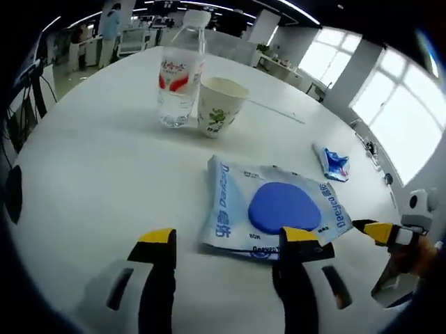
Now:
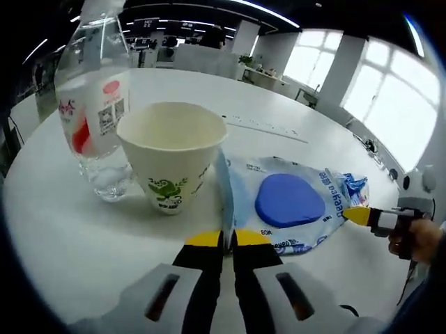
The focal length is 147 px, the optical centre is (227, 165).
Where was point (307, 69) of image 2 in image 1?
[322, 65]
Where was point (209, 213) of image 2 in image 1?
[232, 141]
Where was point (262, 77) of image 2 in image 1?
[277, 67]
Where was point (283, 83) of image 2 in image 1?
[296, 75]
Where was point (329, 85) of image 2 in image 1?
[341, 85]
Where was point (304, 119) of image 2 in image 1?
[306, 108]
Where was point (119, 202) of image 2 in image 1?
[177, 129]
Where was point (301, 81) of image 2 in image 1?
[314, 76]
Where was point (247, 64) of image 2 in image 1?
[264, 52]
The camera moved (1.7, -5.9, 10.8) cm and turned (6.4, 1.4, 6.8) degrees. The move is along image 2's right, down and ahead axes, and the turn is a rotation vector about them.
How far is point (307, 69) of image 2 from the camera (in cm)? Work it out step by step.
Match in image 1: (322, 65)
Lens distortion: too large to triangulate
Estimated depth ≈ 264.0 cm
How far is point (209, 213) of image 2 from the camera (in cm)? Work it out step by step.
Match in image 1: (232, 141)
Lens distortion: small
With the camera's turn undone = (232, 141) rotated by (-6.4, -1.4, -6.8) degrees = (226, 157)
Disparity in y = 157 − 213 = -56 px
Pixels from centre = 157 − 165 = -8 px
Depth = (focal length × move down − pixels from centre × move ahead) / disparity = (147 × (-5.9) − (-8) × 10.8) / (-56) = (-867.3 − (-86.4)) / (-56) = -780.9 / (-56) = 13.9 cm
